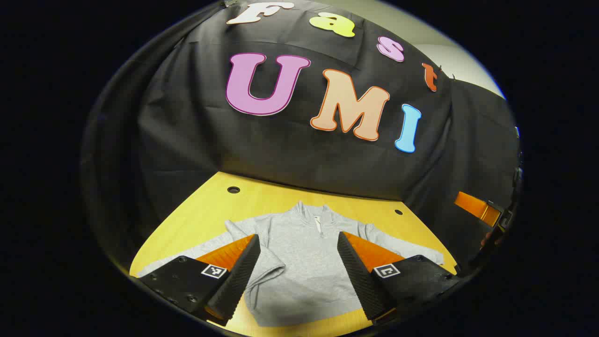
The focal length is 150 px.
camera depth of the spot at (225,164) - 68 centimeters.
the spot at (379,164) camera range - 68 centimeters.
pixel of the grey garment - (299,262)
